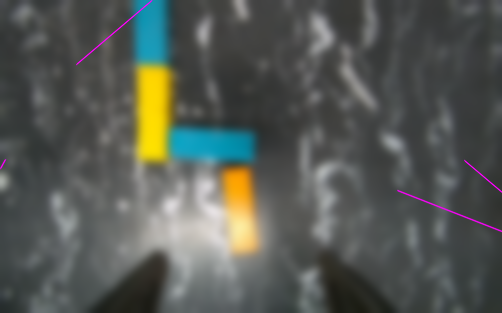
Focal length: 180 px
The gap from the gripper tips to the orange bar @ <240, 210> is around 9.7 centimetres.
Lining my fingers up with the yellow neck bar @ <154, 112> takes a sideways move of 9.3 centimetres left.
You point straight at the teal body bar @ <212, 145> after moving 3.5 centimetres left and 1.7 centimetres up.
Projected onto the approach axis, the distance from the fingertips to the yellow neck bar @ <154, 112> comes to 11.9 centimetres.
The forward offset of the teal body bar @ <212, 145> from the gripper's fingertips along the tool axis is 10.9 centimetres.
